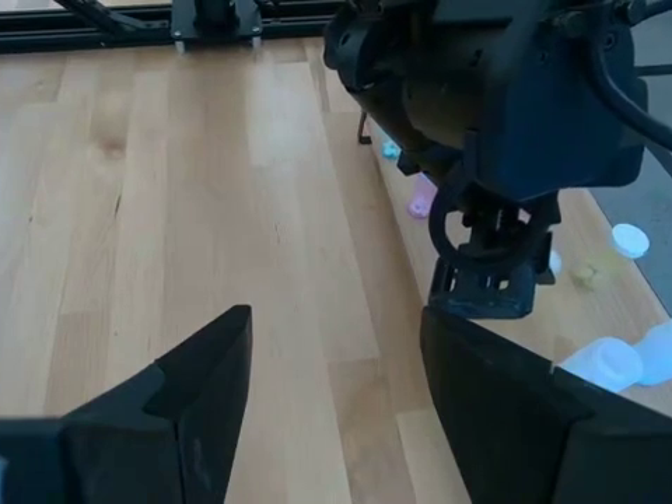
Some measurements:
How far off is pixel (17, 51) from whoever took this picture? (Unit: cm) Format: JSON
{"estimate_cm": 58.4}

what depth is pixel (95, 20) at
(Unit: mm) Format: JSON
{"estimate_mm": 580}

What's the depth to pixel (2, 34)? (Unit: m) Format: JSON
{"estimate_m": 0.582}

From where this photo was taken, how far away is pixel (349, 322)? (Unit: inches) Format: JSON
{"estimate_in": 16.4}

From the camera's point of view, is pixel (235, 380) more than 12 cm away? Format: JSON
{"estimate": false}

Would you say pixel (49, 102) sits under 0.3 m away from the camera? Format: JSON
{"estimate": false}

